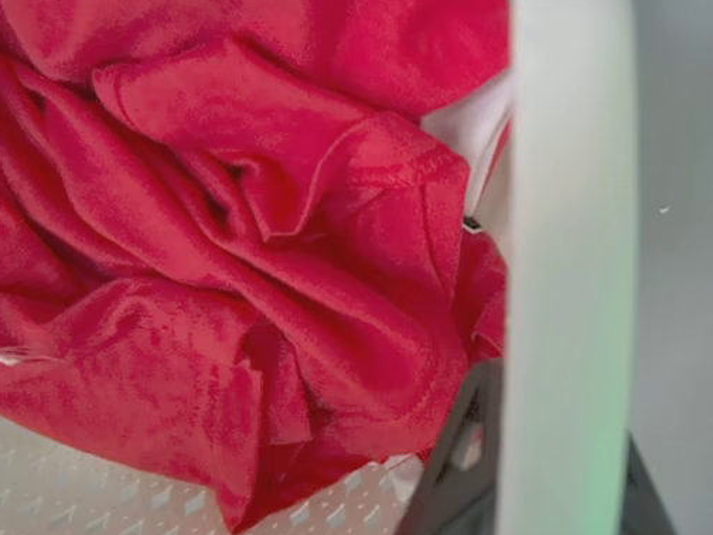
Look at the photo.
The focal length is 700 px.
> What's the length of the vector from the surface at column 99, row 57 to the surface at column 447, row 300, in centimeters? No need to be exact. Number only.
11
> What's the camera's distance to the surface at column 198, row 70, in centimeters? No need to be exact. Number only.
19
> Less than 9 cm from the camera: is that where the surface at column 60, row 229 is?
No
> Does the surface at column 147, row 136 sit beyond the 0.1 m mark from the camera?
Yes
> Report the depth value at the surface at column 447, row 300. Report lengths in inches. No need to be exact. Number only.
8
